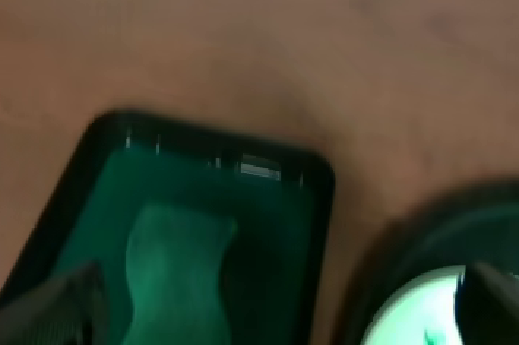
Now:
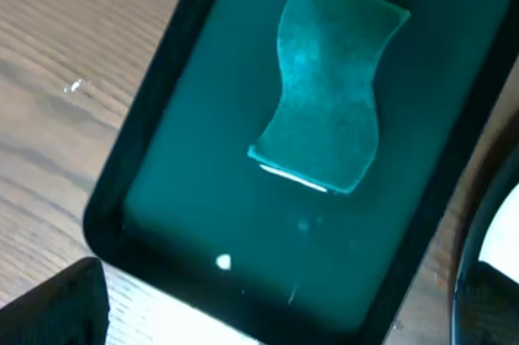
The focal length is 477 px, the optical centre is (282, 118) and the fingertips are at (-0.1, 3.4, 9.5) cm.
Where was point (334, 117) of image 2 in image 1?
[184, 325]
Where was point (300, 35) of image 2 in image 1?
[145, 255]
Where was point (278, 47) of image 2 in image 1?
[127, 271]
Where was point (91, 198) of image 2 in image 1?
out of view
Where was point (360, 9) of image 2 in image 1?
[194, 224]
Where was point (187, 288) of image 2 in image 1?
out of view
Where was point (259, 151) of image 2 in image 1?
out of view
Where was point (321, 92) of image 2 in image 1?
[169, 303]
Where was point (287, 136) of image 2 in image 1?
out of view
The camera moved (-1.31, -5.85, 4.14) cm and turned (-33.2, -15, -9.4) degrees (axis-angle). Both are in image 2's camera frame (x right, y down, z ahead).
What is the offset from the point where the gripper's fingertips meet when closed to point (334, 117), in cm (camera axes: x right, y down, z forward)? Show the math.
In image 1: (184, 325)
Lens distortion: small
Corrected for the turn = (184, 325) rotated by (33.2, 15, 9.4) degrees = (308, 28)
Shift in y = 28 - 117 = -89 px
Pixels from centre = 28 - 118 = -90 px
Depth = (focal length * move down - pixels from centre * move ahead) / shift = (477 * (-5.85) - (-90) * 4.14) / (-89) = (-2790.45 - (-372.6)) / (-89) = -2417.85 / (-89) = 27.2 cm
Right of the camera = (x - centre x) * depth / focal length = (334 - 282) * 27.2 / 477 = 3.0 cm
Down from the camera = (y - centre y) * depth / focal length = (117 - 118) * 27.2 / 477 = -0.1 cm
Offset = (right, down, depth) - fingertips = (3.0, -0.1, 27.2) - (-0.1, 3.4, 9.5) = (3.1, -3.5, 17.7) cm
Between the fingers? no
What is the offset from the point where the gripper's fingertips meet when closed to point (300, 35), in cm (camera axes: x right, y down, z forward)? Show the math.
In image 1: (145, 255)
Lens distortion: small
Corrected for the turn = (145, 255) rotated by (33.2, 15, 9.4) degrees = (278, -43)
Shift in y = -43 - 35 = -78 px
Pixels from centre = -43 - 118 = -161 px
Depth = (focal length * move down - pixels from centre * move ahead) / shift = (477 * (-5.85) - (-161) * 4.14) / (-78) = (-2790.45 - (-666.54)) / (-78) = -2123.91 / (-78) = 27.2 cm
Right of the camera = (x - centre x) * depth / focal length = (300 - 282) * 27.2 / 477 = 1.0 cm
Down from the camera = (y - centre y) * depth / focal length = (35 - 118) * 27.2 / 477 = -4.7 cm
Offset = (right, down, depth) - fingertips = (1.0, -4.7, 27.2) - (-0.1, 3.4, 9.5) = (1.1, -8.1, 17.7) cm
Between the fingers? no
